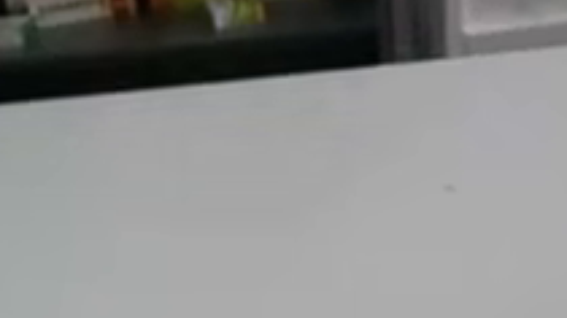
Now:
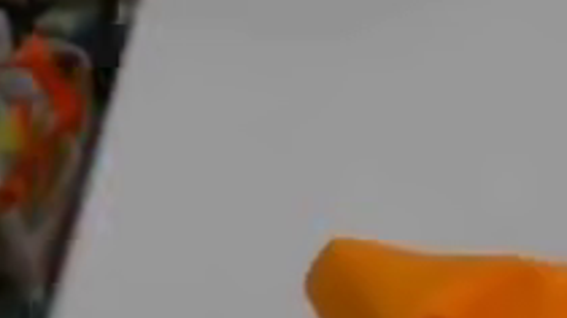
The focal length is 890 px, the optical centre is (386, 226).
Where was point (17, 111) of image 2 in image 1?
out of view
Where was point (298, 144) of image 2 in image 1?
out of view
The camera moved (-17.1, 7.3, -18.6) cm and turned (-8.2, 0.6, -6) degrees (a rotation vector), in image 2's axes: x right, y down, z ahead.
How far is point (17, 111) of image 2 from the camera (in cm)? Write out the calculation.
Same point in image 1: out of view, so can't triangulate
Estimated depth ≈ 137.5 cm
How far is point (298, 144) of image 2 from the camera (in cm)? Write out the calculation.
Same point in image 1: out of view, so can't triangulate
Estimated depth ≈ 39.8 cm
